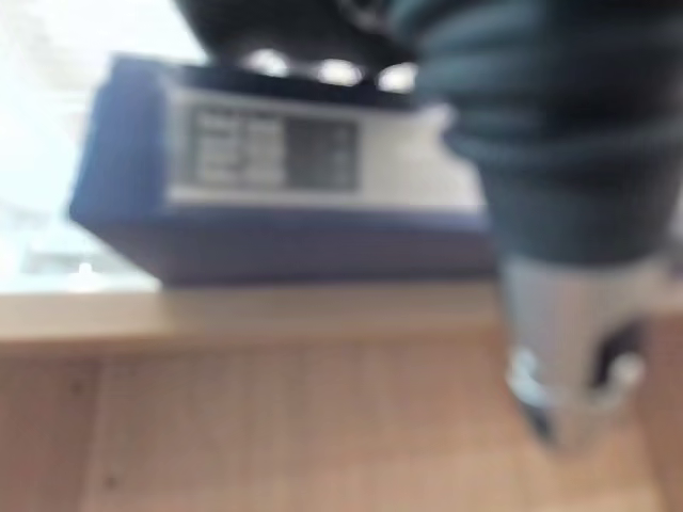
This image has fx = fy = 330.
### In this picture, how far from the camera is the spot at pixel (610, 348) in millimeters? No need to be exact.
about 89 mm

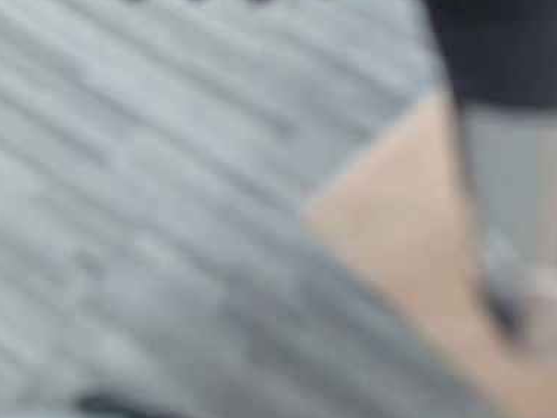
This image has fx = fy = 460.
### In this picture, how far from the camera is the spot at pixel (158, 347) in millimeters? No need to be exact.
about 536 mm

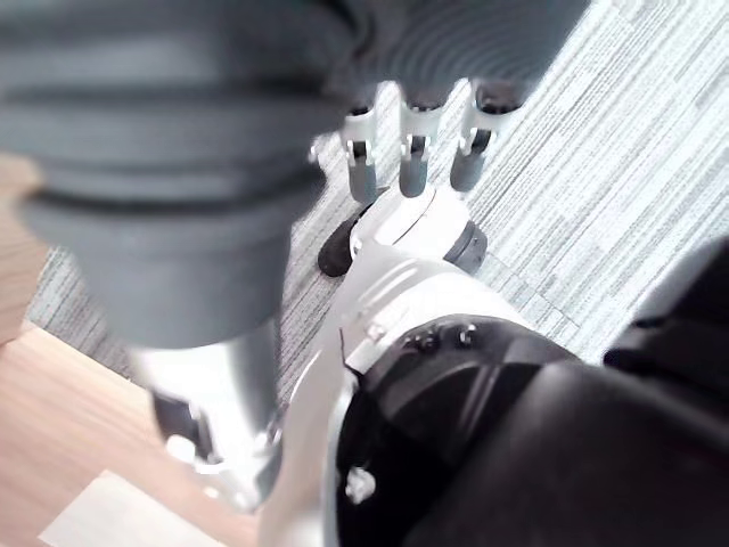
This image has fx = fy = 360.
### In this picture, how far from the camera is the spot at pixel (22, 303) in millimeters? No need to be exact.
about 507 mm

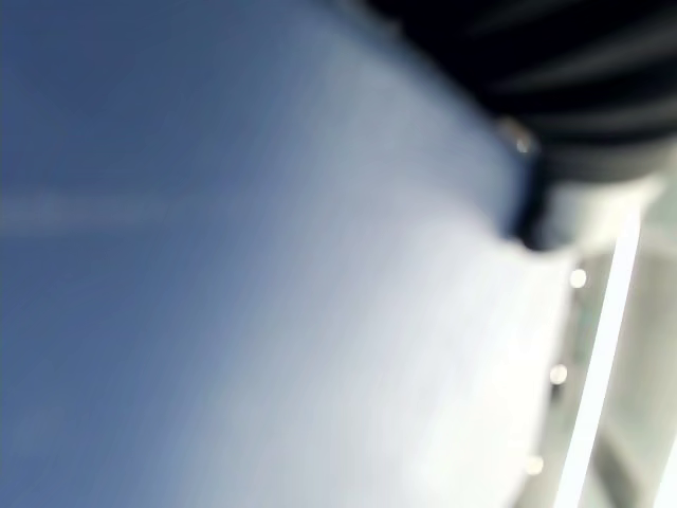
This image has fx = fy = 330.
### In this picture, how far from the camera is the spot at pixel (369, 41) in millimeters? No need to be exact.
about 76 mm

